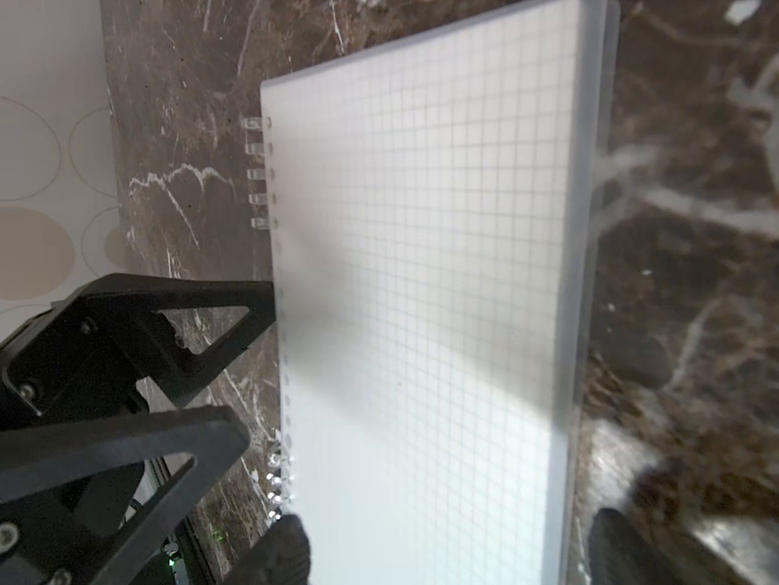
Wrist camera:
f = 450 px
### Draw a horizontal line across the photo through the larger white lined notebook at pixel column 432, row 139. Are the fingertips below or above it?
Below

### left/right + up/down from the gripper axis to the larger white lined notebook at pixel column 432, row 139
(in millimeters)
5 to the left, 64 up

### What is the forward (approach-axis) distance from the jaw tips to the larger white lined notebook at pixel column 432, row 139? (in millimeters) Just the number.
66

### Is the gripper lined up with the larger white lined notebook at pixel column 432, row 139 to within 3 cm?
No

